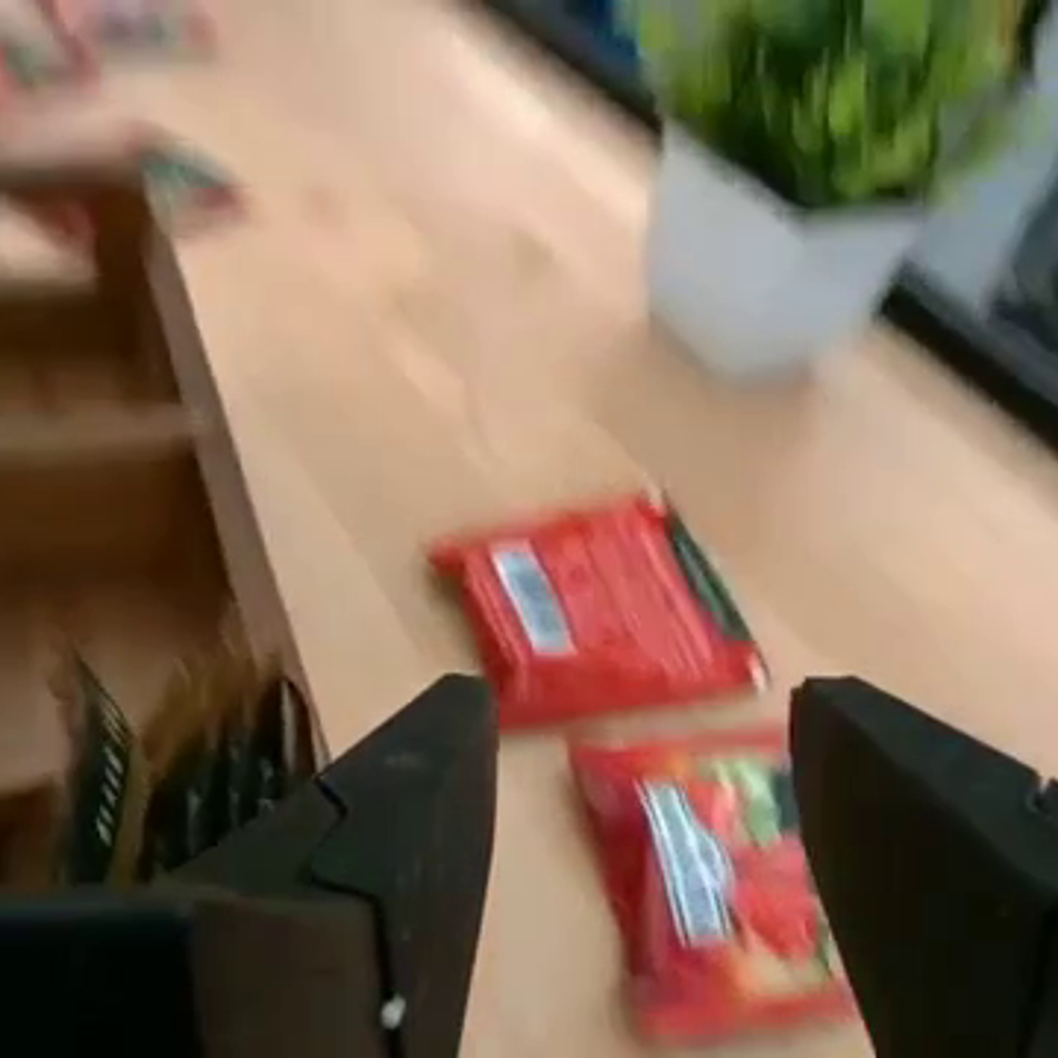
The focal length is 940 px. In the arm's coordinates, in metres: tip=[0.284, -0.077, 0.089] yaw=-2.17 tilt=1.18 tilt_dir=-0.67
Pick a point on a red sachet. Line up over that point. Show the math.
Red sachet: at (601, 612)
Going straight down, the gripper lands at: (503, 1037)
Error right in the image ≈ 0.020 m
Error up in the image ≈ 0.105 m
Image right, in the arm's axes = (cos(yaw), sin(yaw)) = (cos(-2.17), sin(-2.17)) = (-0.564, -0.826)
Image up, in the arm's axes = (-sin(yaw), cos(yaw)) = (0.826, -0.564)
Move = error right × image right + error up × image up = 0.020 × (-0.564, -0.826) + 0.105 × (0.826, -0.564) = (0.075, -0.076) m
Goal = tip + move = (0.284, -0.077) + (0.075, -0.076) = (0.359, -0.153) m
Length of the move = √(0.075² + (-0.076)²) = 0.107 m
Already lined up (within 0.02 m)? 0.107 ≥ 0.02, so no
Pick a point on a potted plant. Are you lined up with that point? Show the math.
Potted plant: at (836, 101)
Going straight down, the gripper lands at: (503, 1037)
Error right in the image ≈ 0.064 m
Error up in the image ≈ 0.195 m
Image right, in the arm's axes = (cos(yaw), sin(yaw)) = (cos(-2.17), sin(-2.17)) = (-0.564, -0.826)
Image up, in the arm's axes = (-sin(yaw), cos(yaw)) = (0.826, -0.564)
Move = error right × image right + error up × image up = 0.064 × (-0.564, -0.826) + 0.195 × (0.826, -0.564) = (0.125, -0.163) m
Goal = tip + move = (0.284, -0.077) + (0.125, -0.163) = (0.409, -0.240) m
Length of the move = √(0.125² + (-0.163)²) = 0.205 m
Lined up (within 0.02 m)? 0.205 ≥ 0.02, so no
